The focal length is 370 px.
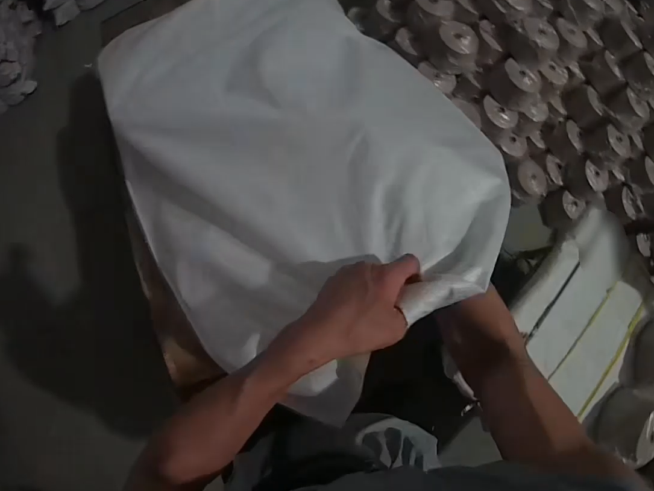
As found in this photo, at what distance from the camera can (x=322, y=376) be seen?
462 millimetres

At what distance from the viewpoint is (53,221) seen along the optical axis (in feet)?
5.086

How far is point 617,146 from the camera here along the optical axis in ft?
4.154

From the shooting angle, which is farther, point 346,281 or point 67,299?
point 67,299

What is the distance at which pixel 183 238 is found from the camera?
1.825ft

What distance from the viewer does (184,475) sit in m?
0.298

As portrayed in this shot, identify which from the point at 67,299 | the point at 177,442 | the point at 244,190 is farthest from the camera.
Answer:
the point at 67,299

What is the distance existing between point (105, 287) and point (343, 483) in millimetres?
1827

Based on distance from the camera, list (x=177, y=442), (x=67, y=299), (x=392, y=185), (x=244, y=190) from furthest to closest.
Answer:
(x=67, y=299) → (x=244, y=190) → (x=392, y=185) → (x=177, y=442)

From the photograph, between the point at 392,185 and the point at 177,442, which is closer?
the point at 177,442

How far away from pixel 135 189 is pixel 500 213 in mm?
630

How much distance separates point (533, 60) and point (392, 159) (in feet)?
4.396

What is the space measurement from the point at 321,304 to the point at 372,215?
0.143m

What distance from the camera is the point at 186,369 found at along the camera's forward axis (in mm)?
646

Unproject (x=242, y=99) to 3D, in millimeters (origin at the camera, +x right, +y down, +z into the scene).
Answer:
(-132, -229, 543)

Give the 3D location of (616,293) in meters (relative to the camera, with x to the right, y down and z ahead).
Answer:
(0.743, 0.124, 0.731)

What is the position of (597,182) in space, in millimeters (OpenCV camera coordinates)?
(1306, -296, 1424)

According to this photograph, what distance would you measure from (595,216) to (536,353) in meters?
0.386

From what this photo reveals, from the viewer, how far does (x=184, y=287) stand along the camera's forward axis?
553 mm

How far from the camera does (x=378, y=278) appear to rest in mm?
357

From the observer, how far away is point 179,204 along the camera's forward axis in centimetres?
56.8

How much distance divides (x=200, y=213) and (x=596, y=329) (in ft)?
2.980

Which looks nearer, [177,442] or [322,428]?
[177,442]
